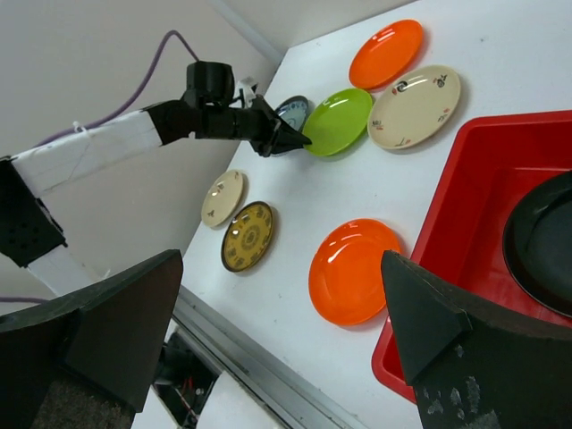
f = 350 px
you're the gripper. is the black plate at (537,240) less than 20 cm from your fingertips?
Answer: No.
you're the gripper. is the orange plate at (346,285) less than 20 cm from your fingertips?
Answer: No.
